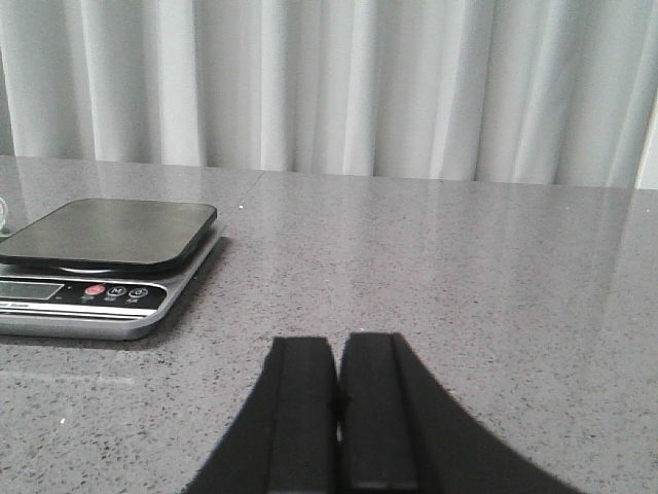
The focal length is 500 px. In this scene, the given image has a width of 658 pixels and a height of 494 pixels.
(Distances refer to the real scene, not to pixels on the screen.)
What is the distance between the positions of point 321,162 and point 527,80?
0.327 metres

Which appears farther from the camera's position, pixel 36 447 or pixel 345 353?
pixel 36 447

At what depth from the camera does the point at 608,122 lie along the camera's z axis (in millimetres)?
762

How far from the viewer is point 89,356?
0.305 m

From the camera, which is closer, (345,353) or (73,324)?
(345,353)

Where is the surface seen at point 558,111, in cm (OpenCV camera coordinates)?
(34.4, -18.2, 75.4)

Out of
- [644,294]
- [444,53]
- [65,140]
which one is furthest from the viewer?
[65,140]

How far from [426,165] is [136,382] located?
609mm

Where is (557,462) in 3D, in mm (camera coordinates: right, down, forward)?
(110, 108, 242)

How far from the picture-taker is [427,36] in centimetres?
73.1

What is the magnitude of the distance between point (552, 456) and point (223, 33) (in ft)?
2.278

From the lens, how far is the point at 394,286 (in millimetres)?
415

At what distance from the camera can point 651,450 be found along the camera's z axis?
25.1 centimetres

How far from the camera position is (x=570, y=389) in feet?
0.969

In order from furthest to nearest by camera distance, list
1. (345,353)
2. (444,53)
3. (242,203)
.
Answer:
(444,53) > (242,203) > (345,353)

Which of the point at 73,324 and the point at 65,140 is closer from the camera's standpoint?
the point at 73,324

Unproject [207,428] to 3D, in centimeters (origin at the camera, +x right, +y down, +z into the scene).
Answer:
(-5.9, 9.6, 25.2)

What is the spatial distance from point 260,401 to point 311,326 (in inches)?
10.37

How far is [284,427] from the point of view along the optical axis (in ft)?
0.262

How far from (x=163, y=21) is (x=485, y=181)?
1.764 ft

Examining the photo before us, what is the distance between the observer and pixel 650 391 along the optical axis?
0.296 metres

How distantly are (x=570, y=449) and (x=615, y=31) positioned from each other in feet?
2.194

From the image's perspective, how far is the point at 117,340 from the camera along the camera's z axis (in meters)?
0.317
